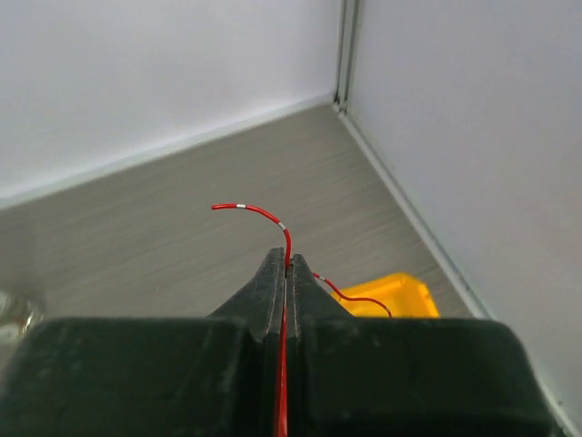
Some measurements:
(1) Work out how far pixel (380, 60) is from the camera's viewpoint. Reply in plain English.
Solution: Looks like 599 millimetres.
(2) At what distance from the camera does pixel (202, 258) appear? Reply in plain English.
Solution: The depth is 579 millimetres.
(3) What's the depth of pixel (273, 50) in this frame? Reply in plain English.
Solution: About 644 millimetres from the camera.
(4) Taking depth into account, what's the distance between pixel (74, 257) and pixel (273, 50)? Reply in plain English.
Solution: I'd say 498 millimetres.
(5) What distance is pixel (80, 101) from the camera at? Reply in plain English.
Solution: 580 millimetres.
